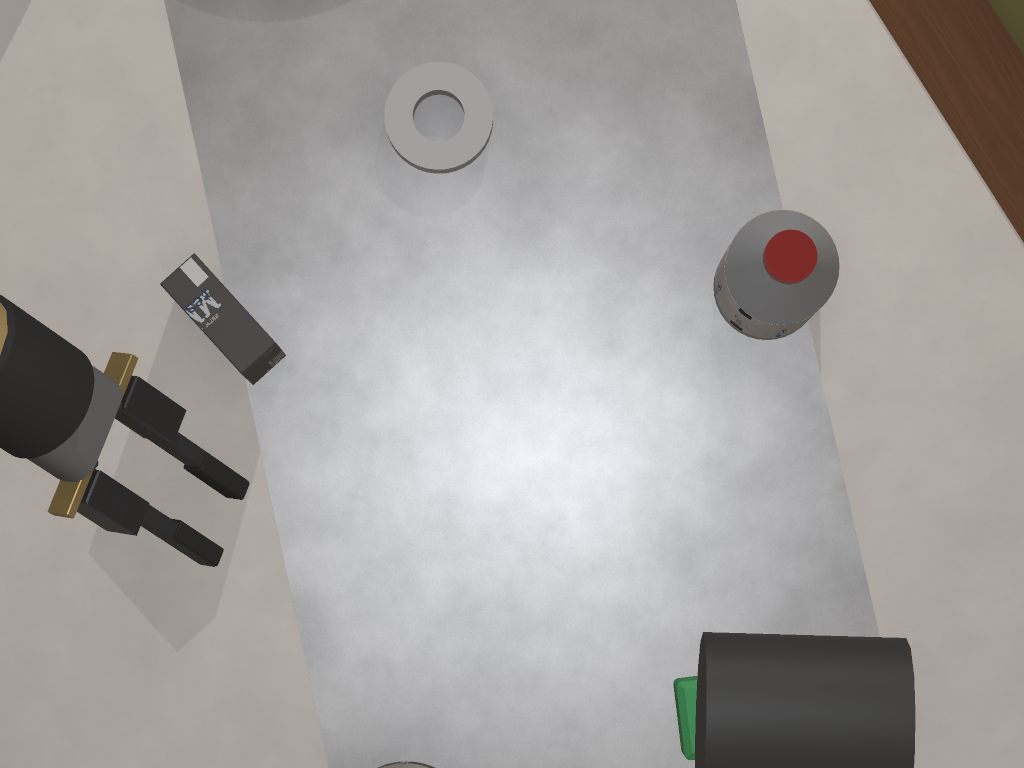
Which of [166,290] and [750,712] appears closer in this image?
[750,712]

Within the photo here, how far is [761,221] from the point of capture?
6.446 feet

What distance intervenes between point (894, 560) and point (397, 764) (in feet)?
1.085

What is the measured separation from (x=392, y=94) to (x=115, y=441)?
0.899 ft

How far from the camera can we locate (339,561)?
208.5 centimetres

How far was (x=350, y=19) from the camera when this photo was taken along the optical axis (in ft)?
6.918

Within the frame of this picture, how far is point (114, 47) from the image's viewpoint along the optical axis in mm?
2107

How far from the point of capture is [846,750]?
5.428ft

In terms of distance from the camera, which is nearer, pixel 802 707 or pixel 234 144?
pixel 802 707

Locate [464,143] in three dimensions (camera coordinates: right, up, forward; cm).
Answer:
(-2.9, 14.8, 208.4)

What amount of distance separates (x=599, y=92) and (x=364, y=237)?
0.172m

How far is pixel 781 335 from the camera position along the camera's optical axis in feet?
6.791

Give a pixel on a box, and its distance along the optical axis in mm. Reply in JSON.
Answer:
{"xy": [223, 319], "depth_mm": 2002}

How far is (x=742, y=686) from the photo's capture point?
1.662 meters

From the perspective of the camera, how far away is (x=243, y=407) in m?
2.092

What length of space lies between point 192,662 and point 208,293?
239 millimetres

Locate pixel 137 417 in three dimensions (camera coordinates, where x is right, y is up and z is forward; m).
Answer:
(-0.199, -0.018, 1.798)

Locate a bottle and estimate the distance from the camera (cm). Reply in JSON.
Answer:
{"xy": [776, 274], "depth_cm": 191.5}
